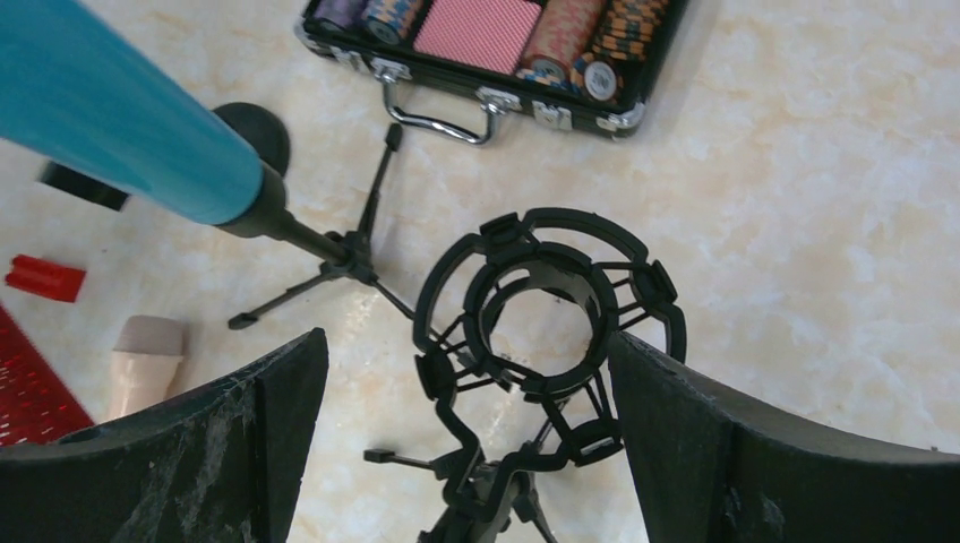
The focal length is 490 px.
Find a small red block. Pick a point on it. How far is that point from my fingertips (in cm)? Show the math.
Where the fingertips would meet: at (467, 342), depth ~ 14.9 cm
Small red block: at (46, 277), depth ~ 43.8 cm
Forward = object depth - fingertip depth = 43.8 - 14.9 = 28.9 cm
Right of the fingertips ~ -38.9 cm
Down from the fingertips ~ -1.8 cm
Distance = sqrt(forward**2 + right**2 + down**2) = sqrt(28.9**2 + (-38.9)**2 + (-1.8)**2) = 48.5 cm
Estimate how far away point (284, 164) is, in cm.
42.5
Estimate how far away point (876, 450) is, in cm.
6.5
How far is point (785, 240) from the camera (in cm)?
32.8
